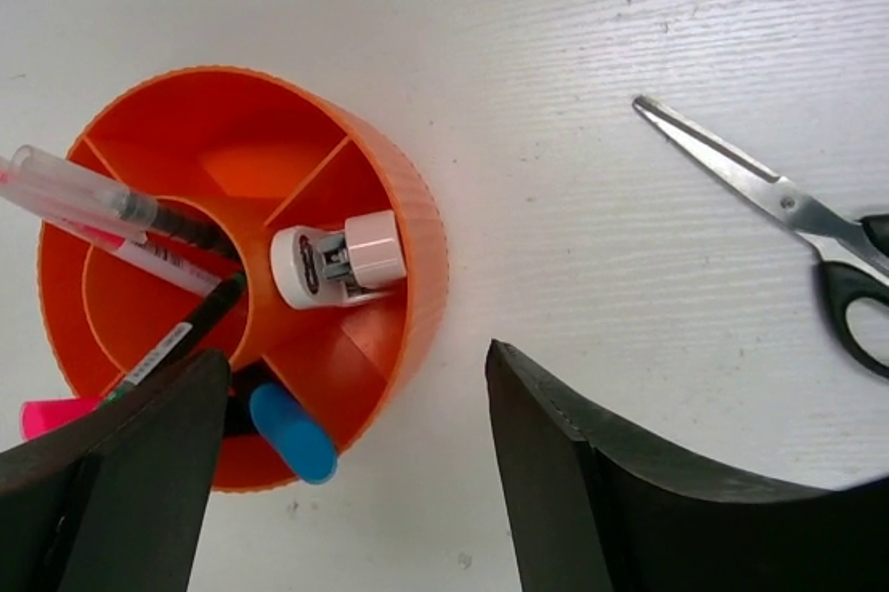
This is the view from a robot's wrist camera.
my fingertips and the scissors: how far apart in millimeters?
about 211 mm
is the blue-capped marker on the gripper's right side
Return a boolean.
false
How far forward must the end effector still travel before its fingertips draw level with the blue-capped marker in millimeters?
about 9 mm
